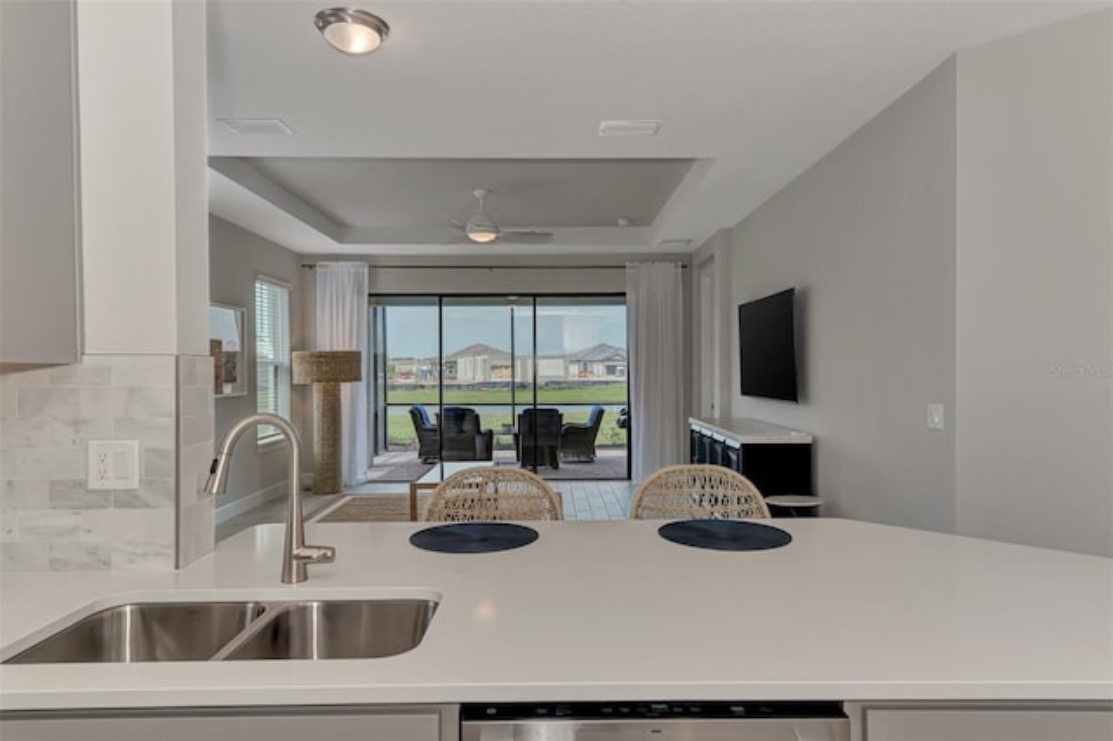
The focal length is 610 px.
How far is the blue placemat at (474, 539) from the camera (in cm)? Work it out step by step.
Edge pixels: (409, 541), (538, 535)
True size ≈ 35.2 cm
Size in the image = √((538 − 409)² + (541 − 535)²) = 129 px
Depth = focal length × true size / size in the image = 610 × 35.2 / 129 = 166.4 cm
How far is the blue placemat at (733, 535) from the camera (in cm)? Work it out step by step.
Edge pixels: (658, 532), (791, 538)
True size ≈ 36.8 cm
Size in the image = √((791 − 658)² + (538 − 532)²) = 133 px
Depth = focal length × true size / size in the image = 610 × 36.8 / 133 = 168.8 cm
